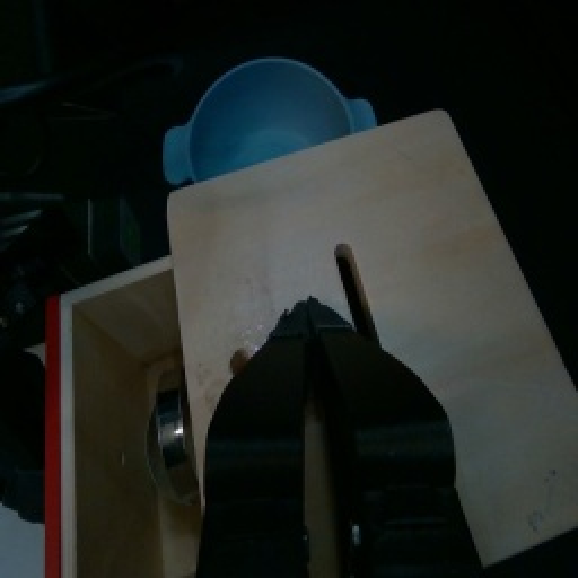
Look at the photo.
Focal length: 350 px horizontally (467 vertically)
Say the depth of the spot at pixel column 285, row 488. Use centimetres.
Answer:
7.1 centimeters.
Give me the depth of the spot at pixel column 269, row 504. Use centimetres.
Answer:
7.0 centimeters.
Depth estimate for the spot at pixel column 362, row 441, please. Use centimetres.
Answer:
7.2 centimeters.
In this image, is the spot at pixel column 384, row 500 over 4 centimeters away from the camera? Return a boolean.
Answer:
True
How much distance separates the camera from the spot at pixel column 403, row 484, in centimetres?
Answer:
7.1 centimeters.
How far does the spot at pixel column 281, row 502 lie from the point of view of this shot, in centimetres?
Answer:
7.0 centimeters.
